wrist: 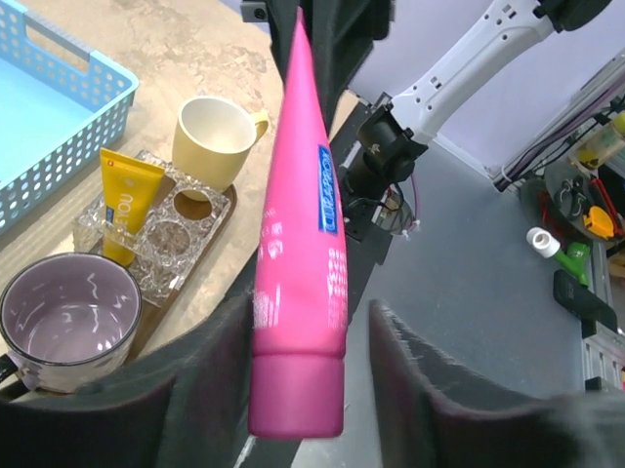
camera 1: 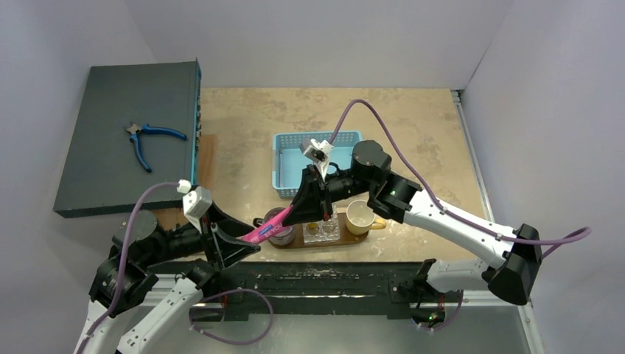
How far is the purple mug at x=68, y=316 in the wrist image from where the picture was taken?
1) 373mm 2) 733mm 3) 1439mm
1) 373mm
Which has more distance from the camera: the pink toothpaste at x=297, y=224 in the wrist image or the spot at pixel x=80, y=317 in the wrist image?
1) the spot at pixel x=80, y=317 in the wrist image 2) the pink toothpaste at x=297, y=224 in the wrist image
1) the spot at pixel x=80, y=317 in the wrist image
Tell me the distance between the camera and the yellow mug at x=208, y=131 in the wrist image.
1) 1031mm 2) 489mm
2) 489mm
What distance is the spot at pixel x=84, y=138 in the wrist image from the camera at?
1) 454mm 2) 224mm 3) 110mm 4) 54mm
1) 454mm
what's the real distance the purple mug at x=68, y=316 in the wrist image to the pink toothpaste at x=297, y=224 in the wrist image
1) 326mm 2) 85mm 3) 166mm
1) 326mm
